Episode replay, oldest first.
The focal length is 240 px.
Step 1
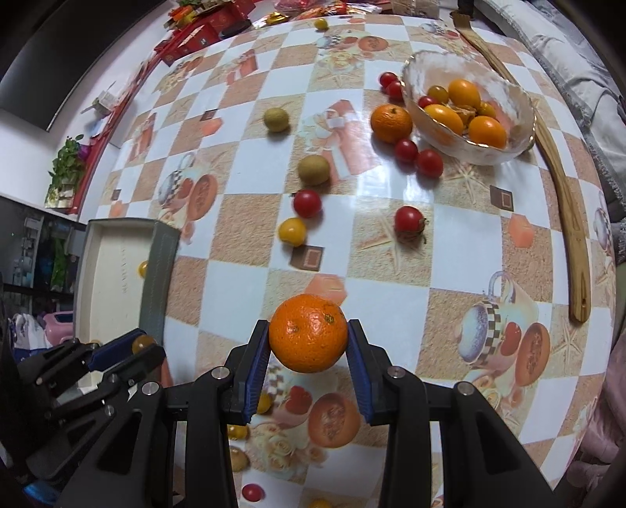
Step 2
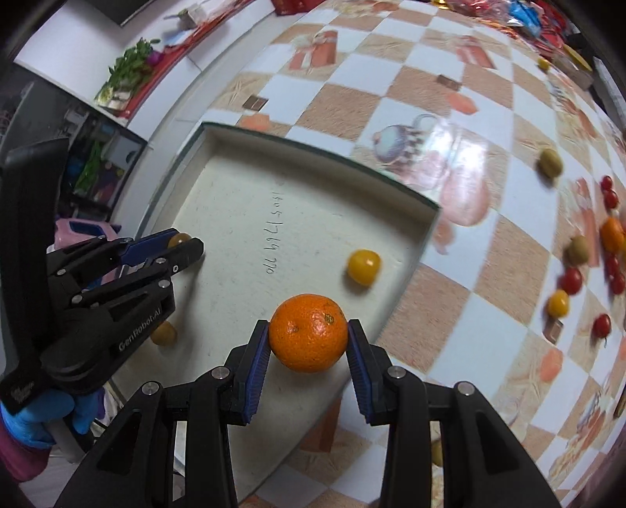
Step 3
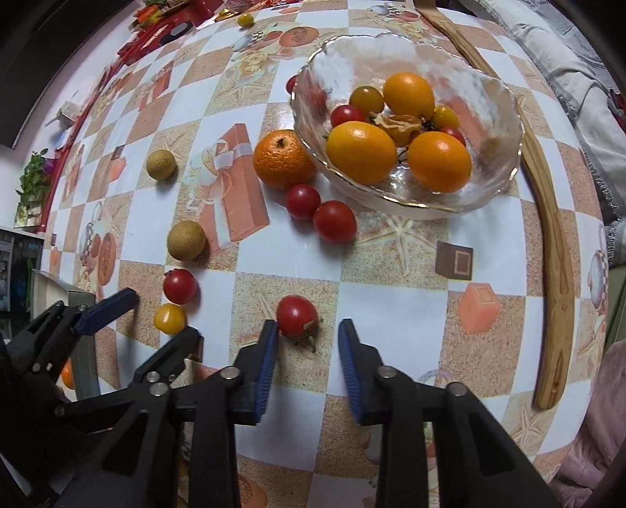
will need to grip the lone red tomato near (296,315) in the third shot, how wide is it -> Around 2.2 centimeters.
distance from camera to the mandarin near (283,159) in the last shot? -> Around 11.8 centimeters.
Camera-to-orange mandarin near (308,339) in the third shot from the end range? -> Around 9.3 centimeters.
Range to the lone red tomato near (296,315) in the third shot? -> Around 11.6 centimeters.
